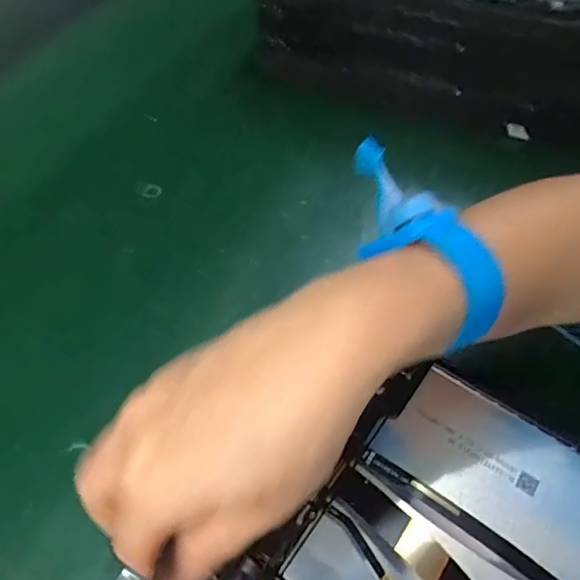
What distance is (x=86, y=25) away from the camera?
4.471 feet

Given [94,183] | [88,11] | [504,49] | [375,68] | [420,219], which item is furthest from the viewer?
[94,183]

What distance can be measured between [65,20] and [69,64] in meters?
0.144

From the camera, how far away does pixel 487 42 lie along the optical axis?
341 millimetres

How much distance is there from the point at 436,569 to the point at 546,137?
0.974ft

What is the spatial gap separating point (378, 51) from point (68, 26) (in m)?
1.266

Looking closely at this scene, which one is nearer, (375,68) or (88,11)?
(375,68)

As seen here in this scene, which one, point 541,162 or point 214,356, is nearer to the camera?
point 214,356

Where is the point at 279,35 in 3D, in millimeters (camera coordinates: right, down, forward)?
(-9, -184, 390)

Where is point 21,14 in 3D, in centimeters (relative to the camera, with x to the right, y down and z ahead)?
(-66.8, -68.6, 130.6)

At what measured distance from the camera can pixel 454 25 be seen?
341 millimetres

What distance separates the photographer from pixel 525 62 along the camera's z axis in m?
0.338

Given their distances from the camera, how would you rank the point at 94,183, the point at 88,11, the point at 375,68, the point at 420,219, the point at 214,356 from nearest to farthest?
1. the point at 214,356
2. the point at 420,219
3. the point at 375,68
4. the point at 88,11
5. the point at 94,183

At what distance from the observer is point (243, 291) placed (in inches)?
12.01

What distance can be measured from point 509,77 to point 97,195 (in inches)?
56.17

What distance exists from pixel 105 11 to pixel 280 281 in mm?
1302

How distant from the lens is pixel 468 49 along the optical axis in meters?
0.348

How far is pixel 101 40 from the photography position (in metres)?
1.400

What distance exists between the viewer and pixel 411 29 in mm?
351

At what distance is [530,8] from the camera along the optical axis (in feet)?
1.069

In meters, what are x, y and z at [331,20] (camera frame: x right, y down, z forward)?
(0.027, -0.182, 0.368)

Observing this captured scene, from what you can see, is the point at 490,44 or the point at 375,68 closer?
the point at 490,44

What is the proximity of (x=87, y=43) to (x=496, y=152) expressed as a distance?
4.409 ft
